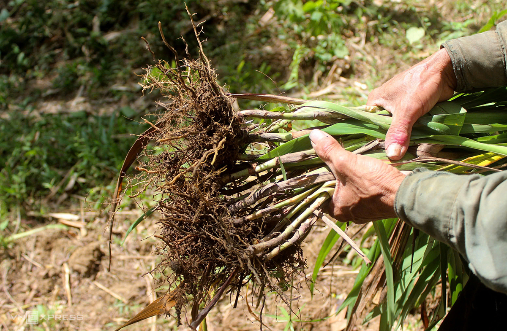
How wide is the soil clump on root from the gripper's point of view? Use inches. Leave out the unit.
6.3

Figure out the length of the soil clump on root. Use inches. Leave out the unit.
11.4

